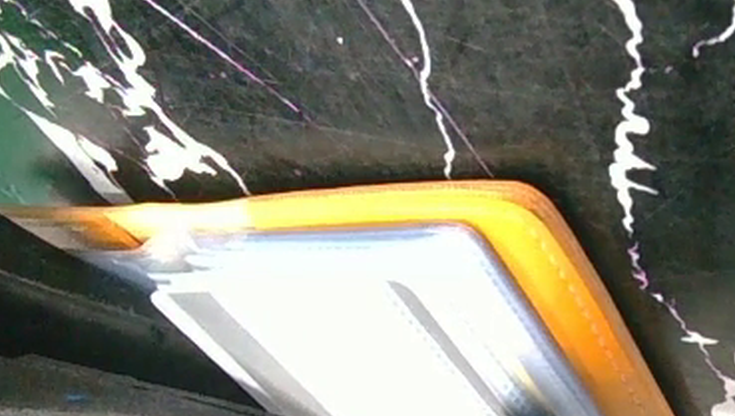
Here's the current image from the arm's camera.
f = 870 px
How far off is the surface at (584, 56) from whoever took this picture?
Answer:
Close to 3.6 inches.
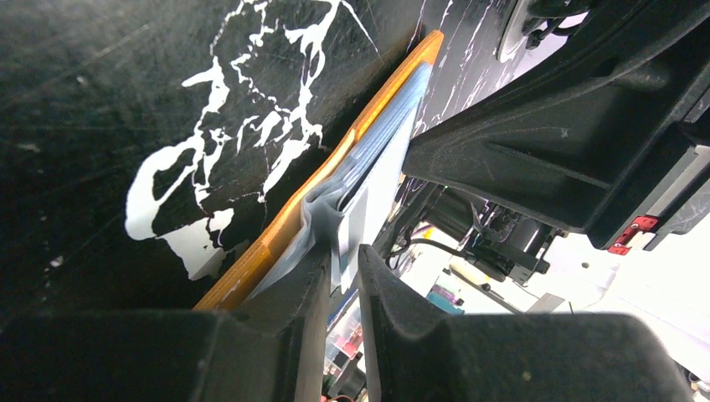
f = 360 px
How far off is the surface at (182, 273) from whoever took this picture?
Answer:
Close to 3.4 inches.
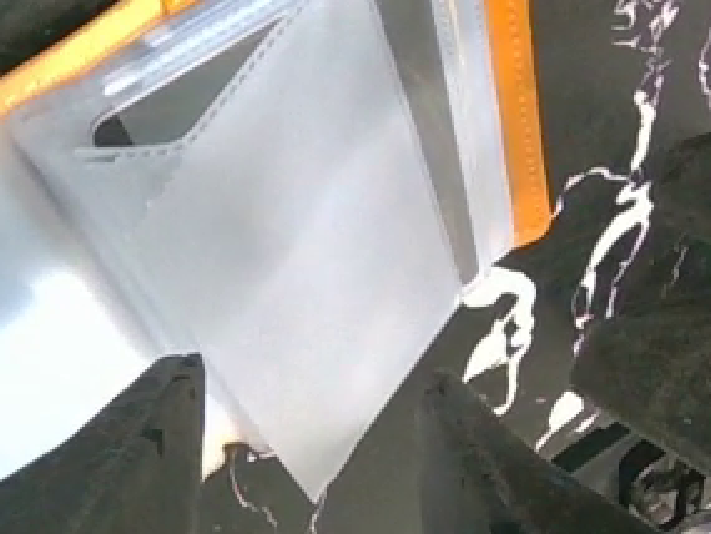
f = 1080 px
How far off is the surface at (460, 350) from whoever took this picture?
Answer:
Close to 10.4 inches.
